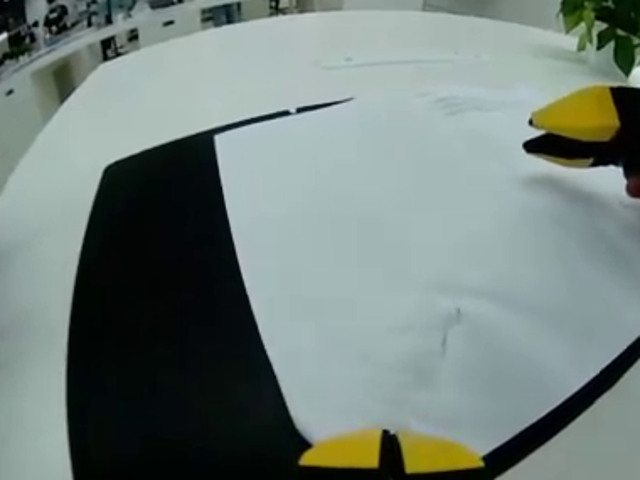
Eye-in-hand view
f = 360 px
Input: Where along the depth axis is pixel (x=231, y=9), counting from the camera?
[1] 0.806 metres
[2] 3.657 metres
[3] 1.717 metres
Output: 2
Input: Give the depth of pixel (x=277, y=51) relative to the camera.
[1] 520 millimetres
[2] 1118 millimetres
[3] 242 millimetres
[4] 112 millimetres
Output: 1
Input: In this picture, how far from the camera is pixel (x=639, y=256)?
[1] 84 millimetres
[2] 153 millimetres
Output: 2
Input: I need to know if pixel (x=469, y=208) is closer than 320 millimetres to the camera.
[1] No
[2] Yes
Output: 2
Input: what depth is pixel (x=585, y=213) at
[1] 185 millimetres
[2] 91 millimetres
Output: 1
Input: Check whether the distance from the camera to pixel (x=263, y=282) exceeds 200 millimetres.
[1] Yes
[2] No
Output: 2
